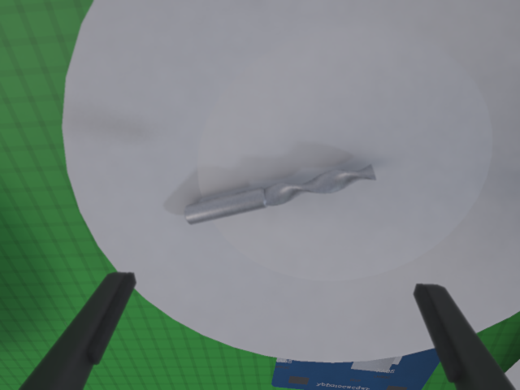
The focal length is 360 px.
(1) Measure the sideways offset of the drill bit from the jaws. I need it in millimeters. No need to be exact.
Solution: Left 1 mm
(2) Is the card located on the left relative to the gripper in this image?
(a) Yes
(b) No
Solution: b
(3) fingertips to the point at 266,49, forward component along the gripper's axis only?
(a) 41 mm
(b) 24 mm
Solution: a
(4) hey which is nearer the gripper tips, the plate at 301,119 or the point at 62,320?
(a) the point at 62,320
(b) the plate at 301,119
Solution: b
(5) What is the distance between the camera and the point at 101,32?
(a) 92 mm
(b) 49 mm
Solution: a
(6) In this picture, the point at 101,32 is left of the gripper or right?
(a) right
(b) left
Solution: b
